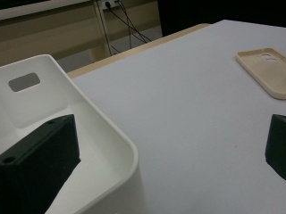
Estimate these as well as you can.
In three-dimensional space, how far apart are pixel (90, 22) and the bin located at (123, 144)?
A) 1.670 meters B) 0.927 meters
A) 1.670 meters
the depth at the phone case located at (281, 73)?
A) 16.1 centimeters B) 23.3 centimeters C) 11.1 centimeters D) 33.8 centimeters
D) 33.8 centimeters
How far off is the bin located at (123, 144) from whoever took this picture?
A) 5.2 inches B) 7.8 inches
A) 5.2 inches
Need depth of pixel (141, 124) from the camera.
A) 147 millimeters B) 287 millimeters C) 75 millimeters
B) 287 millimeters
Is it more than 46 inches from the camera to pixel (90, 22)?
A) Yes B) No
A) Yes
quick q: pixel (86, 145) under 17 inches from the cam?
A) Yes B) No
A) Yes
